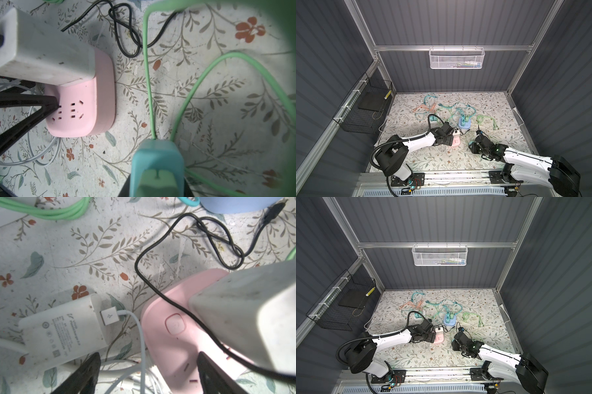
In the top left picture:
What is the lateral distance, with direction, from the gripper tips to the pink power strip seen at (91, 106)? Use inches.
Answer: About 2.5in to the left.
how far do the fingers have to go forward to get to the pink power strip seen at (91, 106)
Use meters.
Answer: 0.054m ahead.
